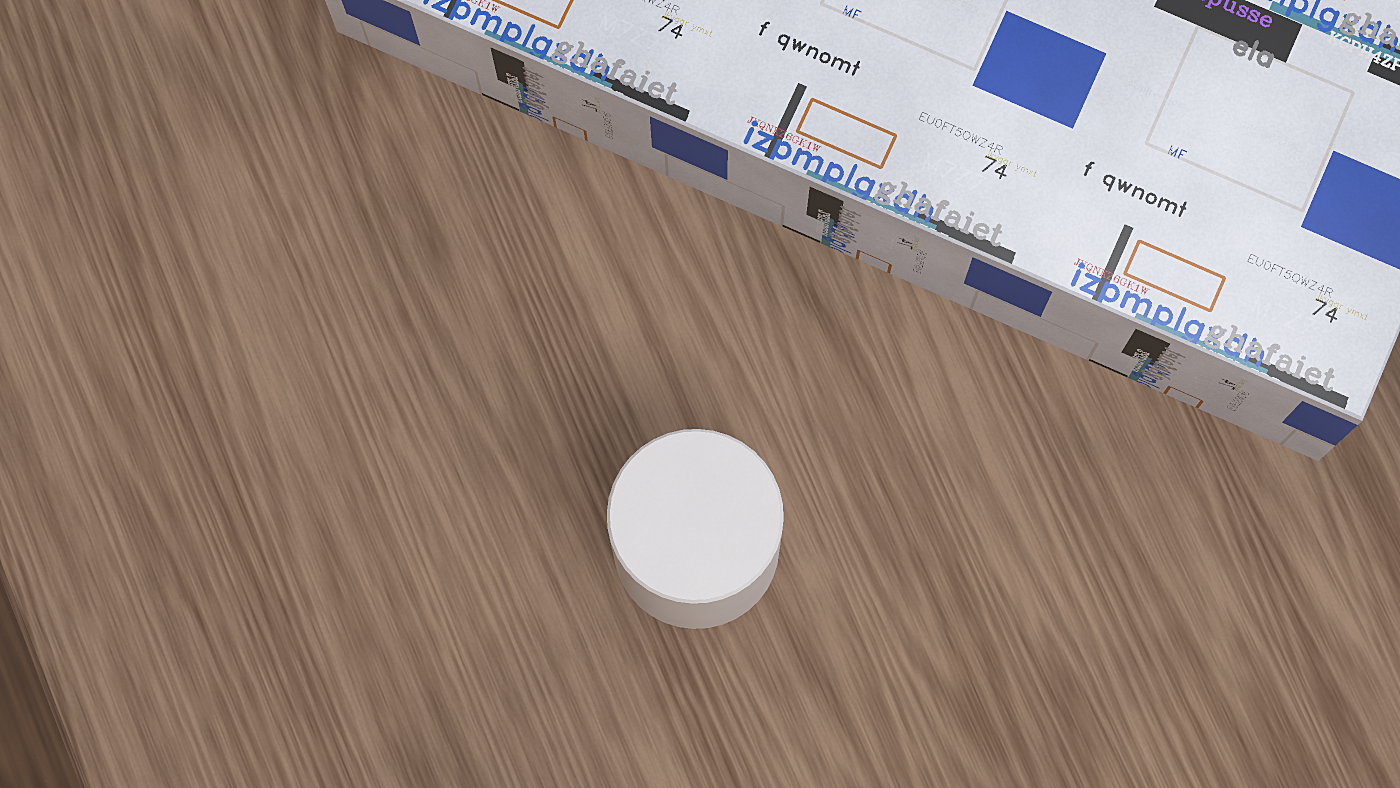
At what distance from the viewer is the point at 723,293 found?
2.686ft

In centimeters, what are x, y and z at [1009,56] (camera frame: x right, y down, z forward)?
(8.0, -8.7, 77.2)

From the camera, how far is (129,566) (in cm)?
80.4

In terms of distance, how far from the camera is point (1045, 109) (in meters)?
0.769

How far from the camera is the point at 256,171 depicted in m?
0.826

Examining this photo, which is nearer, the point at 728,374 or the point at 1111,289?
the point at 1111,289

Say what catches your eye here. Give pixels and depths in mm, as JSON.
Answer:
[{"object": "cylinder", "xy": [695, 528], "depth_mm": 753}]

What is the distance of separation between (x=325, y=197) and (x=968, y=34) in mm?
184

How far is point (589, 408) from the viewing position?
31.98 inches

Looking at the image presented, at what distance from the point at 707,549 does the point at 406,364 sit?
0.372ft

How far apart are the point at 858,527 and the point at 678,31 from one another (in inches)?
5.59

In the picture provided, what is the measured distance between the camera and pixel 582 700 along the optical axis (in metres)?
0.796

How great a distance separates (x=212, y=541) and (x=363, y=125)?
4.83 inches

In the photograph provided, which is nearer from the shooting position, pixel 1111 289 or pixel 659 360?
pixel 1111 289

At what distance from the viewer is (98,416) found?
0.812 meters

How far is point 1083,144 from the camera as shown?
767 mm

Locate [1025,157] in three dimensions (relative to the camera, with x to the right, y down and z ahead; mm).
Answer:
(83, -61, 767)
